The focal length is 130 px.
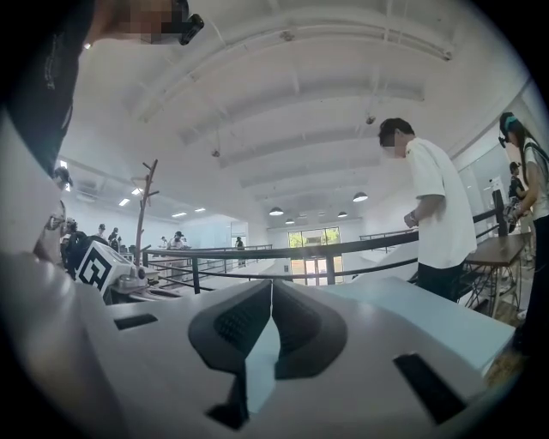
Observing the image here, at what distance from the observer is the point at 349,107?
2145 mm

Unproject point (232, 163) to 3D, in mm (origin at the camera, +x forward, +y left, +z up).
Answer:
(3884, 1363, 1669)

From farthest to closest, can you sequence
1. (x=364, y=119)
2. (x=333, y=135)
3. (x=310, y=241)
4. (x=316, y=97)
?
(x=310, y=241) → (x=333, y=135) → (x=364, y=119) → (x=316, y=97)

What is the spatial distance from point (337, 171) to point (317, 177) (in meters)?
0.801

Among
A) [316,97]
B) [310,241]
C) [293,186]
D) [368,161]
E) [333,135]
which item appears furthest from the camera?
[310,241]

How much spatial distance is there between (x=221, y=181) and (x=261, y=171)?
143.8 cm

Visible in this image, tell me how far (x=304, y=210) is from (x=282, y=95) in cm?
524.3

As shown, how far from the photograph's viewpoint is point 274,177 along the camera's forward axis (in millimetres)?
4794

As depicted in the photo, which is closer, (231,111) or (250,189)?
(231,111)

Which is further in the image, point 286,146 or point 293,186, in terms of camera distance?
point 293,186

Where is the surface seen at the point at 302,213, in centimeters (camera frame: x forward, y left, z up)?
(669.2, -142.3, 6.5)

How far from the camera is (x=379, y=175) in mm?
4177

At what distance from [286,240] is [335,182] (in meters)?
3.852

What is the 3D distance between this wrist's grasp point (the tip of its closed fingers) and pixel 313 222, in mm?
6917

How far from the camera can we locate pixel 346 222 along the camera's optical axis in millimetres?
6236

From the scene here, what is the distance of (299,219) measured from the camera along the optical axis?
6824 mm

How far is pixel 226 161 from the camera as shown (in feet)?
12.725

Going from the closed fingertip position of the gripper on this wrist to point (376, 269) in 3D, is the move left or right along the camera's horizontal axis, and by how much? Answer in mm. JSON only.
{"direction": "right", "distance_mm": 798}

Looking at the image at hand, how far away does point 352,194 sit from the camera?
568.7cm

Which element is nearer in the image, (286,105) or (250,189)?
(286,105)

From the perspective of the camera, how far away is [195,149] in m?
2.963

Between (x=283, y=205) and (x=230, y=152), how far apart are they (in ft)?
12.425

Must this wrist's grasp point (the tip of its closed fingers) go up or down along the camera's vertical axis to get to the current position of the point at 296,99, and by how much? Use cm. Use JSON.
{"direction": "up", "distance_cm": 233.8}

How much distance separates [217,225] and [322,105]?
5.617 meters

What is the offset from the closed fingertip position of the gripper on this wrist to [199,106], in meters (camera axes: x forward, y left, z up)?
(1.774, 1.491, 2.199)

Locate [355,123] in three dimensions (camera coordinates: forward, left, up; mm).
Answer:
(2555, -2039, 2344)

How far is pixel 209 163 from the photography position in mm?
3549
